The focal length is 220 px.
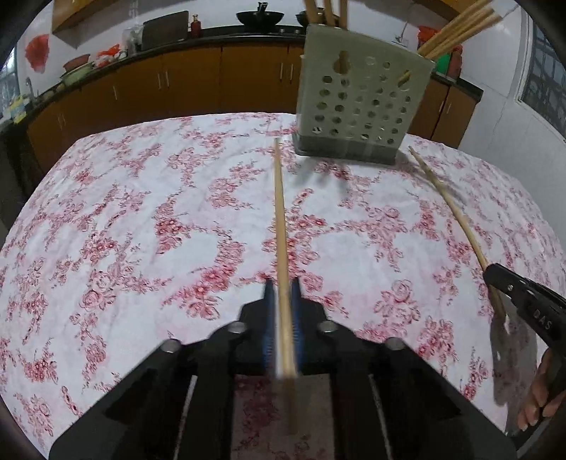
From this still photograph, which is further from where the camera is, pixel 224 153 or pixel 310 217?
pixel 224 153

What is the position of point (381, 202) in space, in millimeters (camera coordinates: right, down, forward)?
(93, -26, 191)

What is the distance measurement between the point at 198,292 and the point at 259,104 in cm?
133.7

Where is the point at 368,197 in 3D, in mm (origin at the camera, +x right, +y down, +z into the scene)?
(81, -30, 193)

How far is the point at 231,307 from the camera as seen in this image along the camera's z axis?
121mm

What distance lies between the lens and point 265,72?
1.017 m

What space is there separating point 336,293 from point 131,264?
0.145m

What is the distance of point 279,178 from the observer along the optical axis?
7.74 inches

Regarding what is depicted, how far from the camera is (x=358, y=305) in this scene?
0.413 feet

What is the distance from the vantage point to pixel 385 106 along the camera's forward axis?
0.597 ft

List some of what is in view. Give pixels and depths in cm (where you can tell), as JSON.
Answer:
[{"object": "white wall", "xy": [509, 117]}, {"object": "grey perforated utensil holder", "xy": [361, 110], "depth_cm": 18.7}, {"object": "wooden chopstick", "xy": [279, 212], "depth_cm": 16.5}]

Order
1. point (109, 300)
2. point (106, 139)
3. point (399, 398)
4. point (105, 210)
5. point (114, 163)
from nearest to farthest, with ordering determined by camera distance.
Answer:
point (399, 398) → point (109, 300) → point (105, 210) → point (114, 163) → point (106, 139)

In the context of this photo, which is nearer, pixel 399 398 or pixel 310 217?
pixel 399 398

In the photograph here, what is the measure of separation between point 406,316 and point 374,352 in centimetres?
7.1

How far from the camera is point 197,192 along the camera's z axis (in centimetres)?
18.1

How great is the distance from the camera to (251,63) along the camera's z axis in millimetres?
967

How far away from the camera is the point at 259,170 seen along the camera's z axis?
0.206 metres

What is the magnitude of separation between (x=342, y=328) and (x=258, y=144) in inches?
8.47
